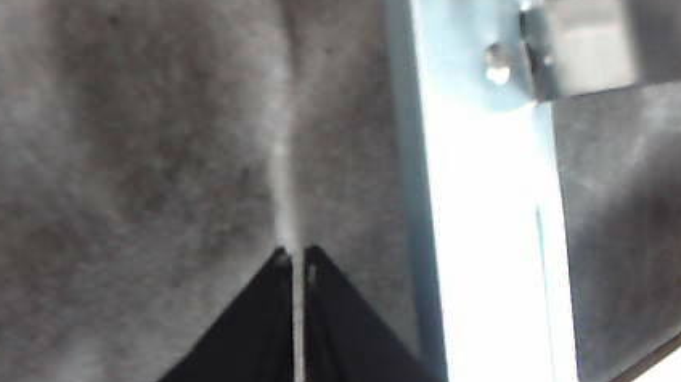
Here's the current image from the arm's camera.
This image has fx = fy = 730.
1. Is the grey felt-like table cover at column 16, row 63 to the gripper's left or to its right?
From what I can see, left.
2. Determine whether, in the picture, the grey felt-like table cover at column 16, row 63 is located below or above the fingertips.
In the picture, the grey felt-like table cover at column 16, row 63 is above the fingertips.
